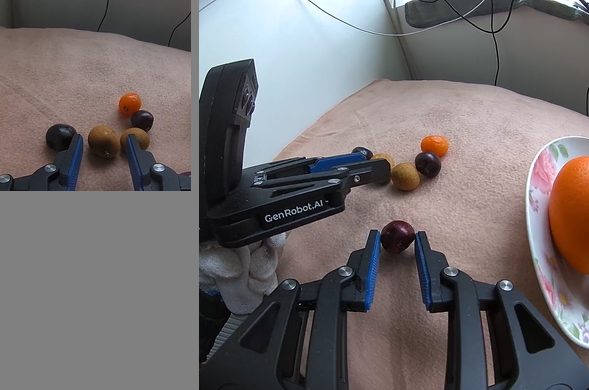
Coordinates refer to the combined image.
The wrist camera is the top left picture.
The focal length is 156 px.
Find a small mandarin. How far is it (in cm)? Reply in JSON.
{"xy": [130, 104], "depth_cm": 16.4}
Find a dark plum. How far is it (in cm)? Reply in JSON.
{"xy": [59, 137], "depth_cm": 12.0}
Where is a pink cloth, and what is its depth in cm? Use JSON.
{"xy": [18, 82], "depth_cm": 17.1}
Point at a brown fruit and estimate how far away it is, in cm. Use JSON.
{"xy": [103, 141], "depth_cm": 12.1}
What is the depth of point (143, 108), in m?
0.185
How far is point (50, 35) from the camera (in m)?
0.257
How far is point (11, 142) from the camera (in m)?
0.121
